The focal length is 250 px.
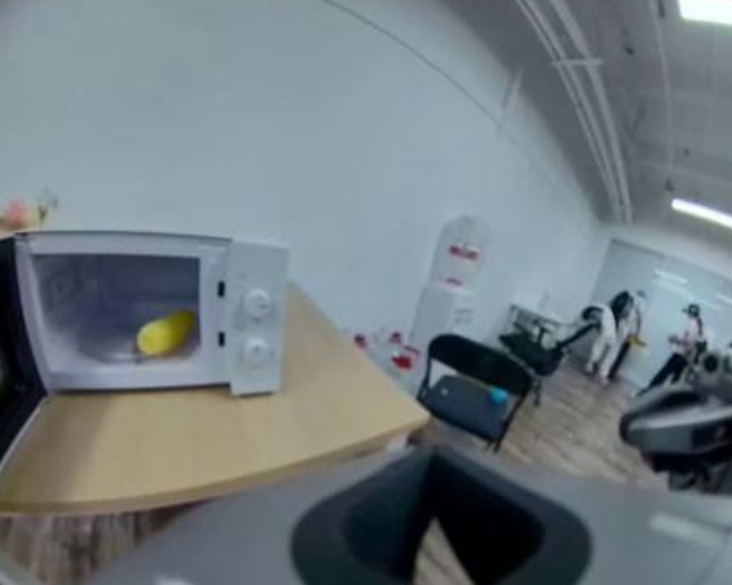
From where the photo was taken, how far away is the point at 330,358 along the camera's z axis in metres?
0.582

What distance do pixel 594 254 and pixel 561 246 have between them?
177.6 centimetres

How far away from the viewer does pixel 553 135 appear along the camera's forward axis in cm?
195.6

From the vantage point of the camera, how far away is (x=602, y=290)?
3269mm

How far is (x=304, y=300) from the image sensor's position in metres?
0.966

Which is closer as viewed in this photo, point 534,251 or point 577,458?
point 577,458

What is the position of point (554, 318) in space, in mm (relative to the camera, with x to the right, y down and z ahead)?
(1935, 234, 2084)

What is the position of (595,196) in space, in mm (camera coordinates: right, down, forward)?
(3682, -1781, 2956)

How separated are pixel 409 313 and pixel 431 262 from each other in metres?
0.376

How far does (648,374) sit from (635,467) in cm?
300.9

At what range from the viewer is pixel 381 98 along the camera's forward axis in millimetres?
1153

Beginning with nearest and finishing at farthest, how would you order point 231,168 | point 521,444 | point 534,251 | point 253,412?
point 253,412 < point 231,168 < point 521,444 < point 534,251

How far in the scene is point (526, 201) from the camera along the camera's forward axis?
79.13 inches

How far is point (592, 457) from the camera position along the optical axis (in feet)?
3.556

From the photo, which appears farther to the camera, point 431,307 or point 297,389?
point 431,307

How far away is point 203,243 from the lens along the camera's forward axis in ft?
1.090

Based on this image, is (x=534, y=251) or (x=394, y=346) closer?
(x=394, y=346)

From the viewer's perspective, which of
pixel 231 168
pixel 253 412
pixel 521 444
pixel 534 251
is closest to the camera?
pixel 253 412

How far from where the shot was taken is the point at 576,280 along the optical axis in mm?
3396

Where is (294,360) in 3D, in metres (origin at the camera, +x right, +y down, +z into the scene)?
(-0.161, 0.145, 0.544)

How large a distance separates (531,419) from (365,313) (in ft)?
5.201

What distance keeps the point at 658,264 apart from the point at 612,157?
2419mm

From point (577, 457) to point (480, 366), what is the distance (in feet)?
4.532
